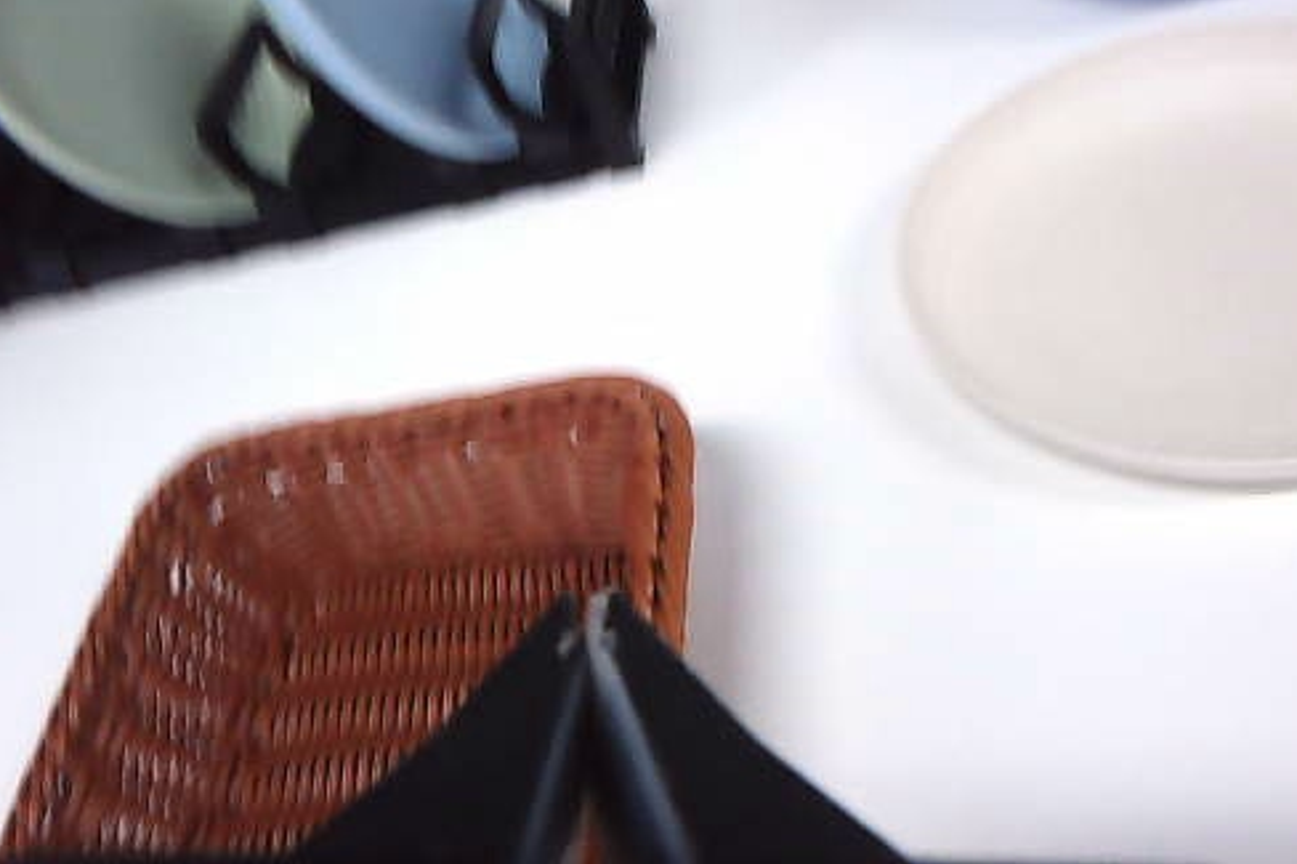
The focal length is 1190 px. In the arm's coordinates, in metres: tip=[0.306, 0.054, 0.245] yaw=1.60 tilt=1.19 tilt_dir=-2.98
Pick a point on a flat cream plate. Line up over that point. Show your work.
Flat cream plate: pixel (1181, 251)
Spot straight below the gripper: below the image
Gap right in the image ≈ 0.146 m
Gap up in the image ≈ 0.260 m
Image right, in the arm's axes = (cos(yaw), sin(yaw)) = (cos(1.60), sin(1.60)) = (-0.029, 1.000)
Image up, in the arm's axes = (-sin(yaw), cos(yaw)) = (-1.000, -0.029)
Move = gap right × image right + gap up × image up = 0.146 × (-0.029, 1.000) + 0.260 × (-1.000, -0.029) = (-0.264, 0.138) m
Goal = tip + move = (0.306, 0.054) + (-0.264, 0.138) = (0.042, 0.192) m
Length of the move = √((-0.264)² + 0.138²) = 0.298 m
Lined up before the move (within 0.02 m)? 0.298 ≥ 0.02, so no
